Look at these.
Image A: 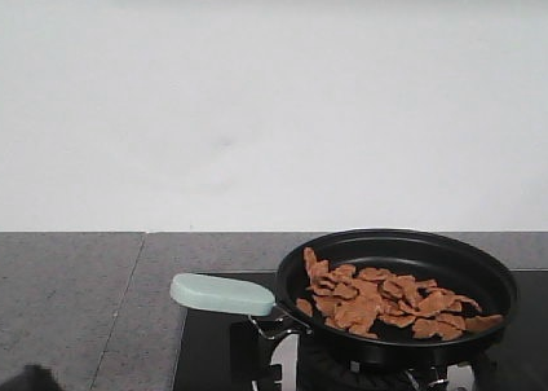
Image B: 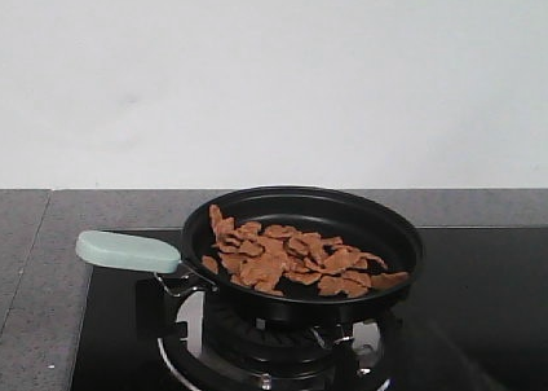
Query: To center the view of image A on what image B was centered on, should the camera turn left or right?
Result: right
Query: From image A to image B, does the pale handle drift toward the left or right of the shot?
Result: left
